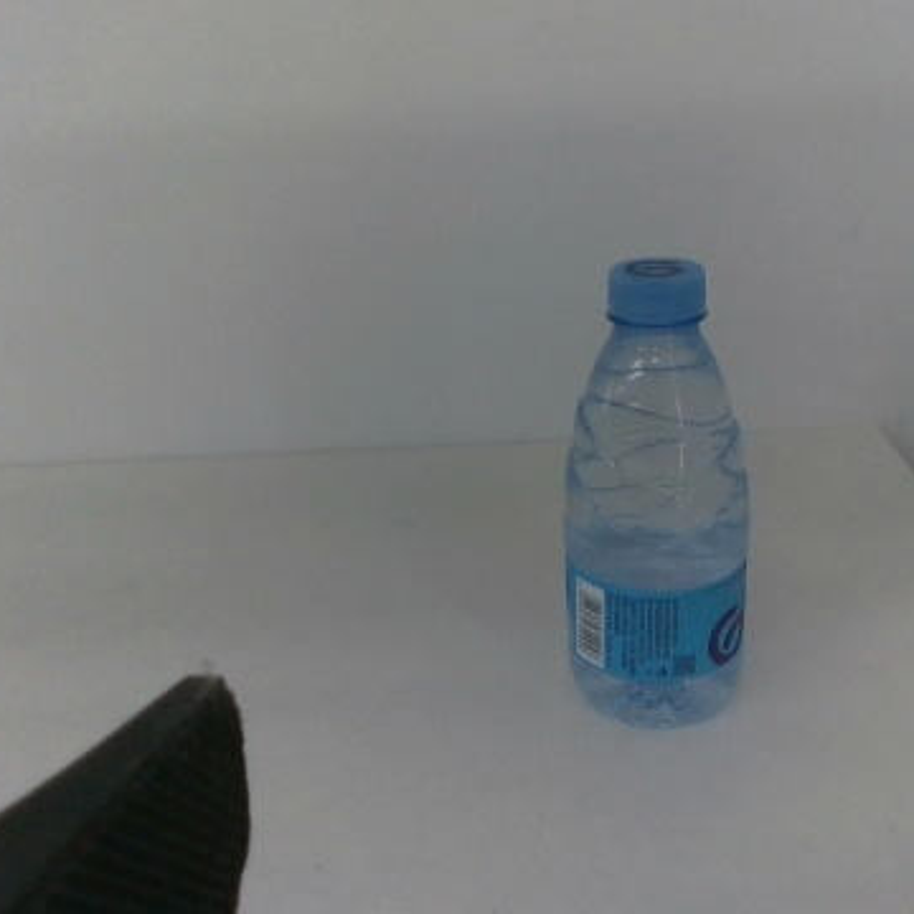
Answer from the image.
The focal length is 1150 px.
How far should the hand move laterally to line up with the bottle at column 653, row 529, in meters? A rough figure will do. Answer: 0.03 meters to the right
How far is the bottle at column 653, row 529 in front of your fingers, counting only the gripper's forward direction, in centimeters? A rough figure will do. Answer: 26 centimeters
